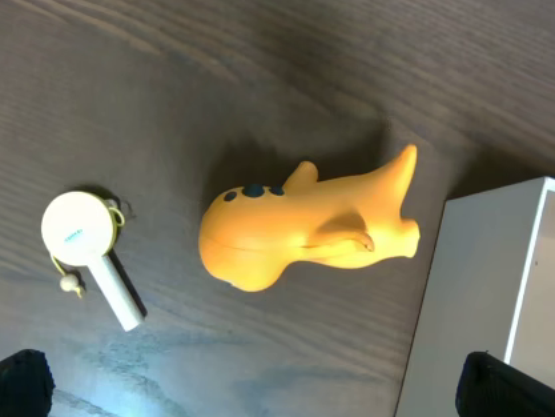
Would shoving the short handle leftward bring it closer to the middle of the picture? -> no
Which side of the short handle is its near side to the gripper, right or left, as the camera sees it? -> right
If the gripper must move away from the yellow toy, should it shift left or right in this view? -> left
